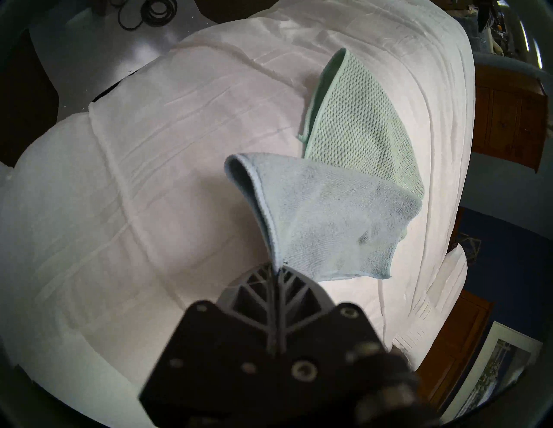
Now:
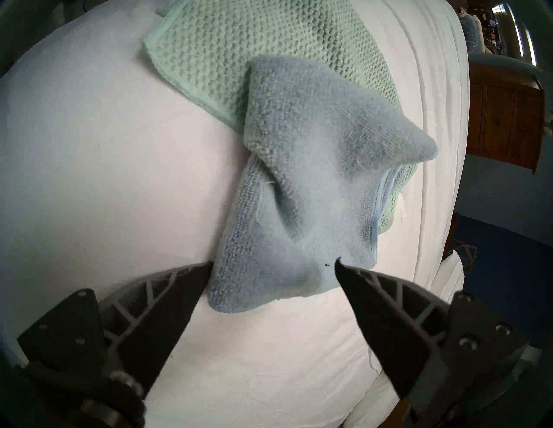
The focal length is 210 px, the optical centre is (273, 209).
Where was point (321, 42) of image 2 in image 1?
[375, 144]
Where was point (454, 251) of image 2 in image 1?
[458, 244]
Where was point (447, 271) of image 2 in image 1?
[452, 263]
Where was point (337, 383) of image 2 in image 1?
hidden
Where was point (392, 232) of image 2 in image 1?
[404, 239]
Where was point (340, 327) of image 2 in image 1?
[368, 304]
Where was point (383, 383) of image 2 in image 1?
hidden
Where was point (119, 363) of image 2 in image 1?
on the gripper
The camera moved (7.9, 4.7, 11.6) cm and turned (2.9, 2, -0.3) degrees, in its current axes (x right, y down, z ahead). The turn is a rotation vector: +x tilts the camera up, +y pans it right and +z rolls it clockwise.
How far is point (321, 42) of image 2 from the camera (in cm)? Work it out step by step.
Same point in image 1: (375, 144)
Lens distortion: too large to triangulate
Depth by eye ≈ 12.5 cm
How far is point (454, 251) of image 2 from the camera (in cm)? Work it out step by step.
Same point in image 1: (458, 244)
Lens distortion: too large to triangulate
Depth by eye ≈ 118.4 cm
